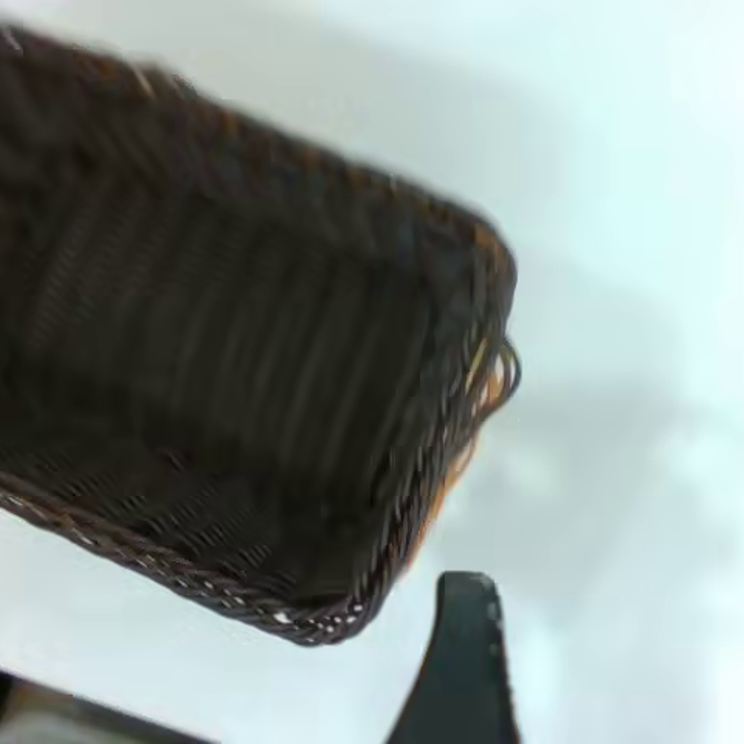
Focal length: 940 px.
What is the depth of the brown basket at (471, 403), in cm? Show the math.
Real size ≈ 20.8 cm
Edges: (75, 541), (265, 124)
Apparent size = √((265 − 75)² + (541 − 124)²) = 458 px
Distance = focal length × real size / apparent size = 940 × 20.8 / 458 = 42.7 cm
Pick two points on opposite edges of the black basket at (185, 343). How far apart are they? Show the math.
Real size ≈ 20.7 cm
Edges: (75, 541), (264, 124)
Apparent size = √((264 − 75)² + (541 − 124)²) = 458 px
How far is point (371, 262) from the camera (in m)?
0.518
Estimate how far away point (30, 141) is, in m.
0.507
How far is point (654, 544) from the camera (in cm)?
52.5
